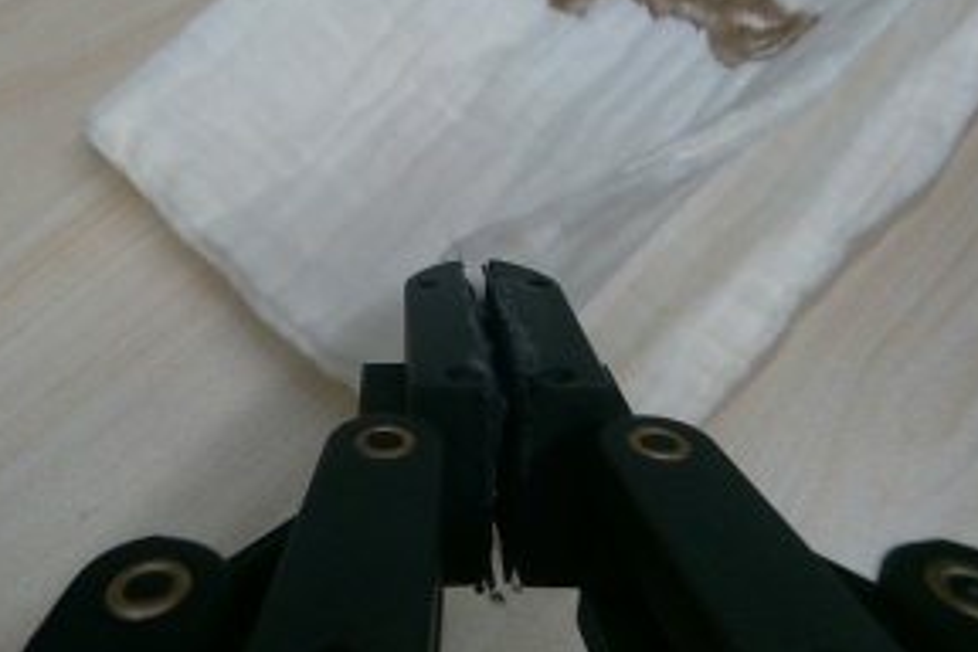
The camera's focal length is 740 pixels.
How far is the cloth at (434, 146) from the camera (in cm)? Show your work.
Physical size ≈ 19.9 cm
Endpoints: (96, 146), (952, 146)
Apparent size = 952 − 96 = 856 px
Distance = focal length × physical size ÷ apparent size = 740 × 19.9 ÷ 856 = 17.2 cm
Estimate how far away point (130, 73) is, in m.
0.173
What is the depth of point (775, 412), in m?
0.144
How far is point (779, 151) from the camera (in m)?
0.171
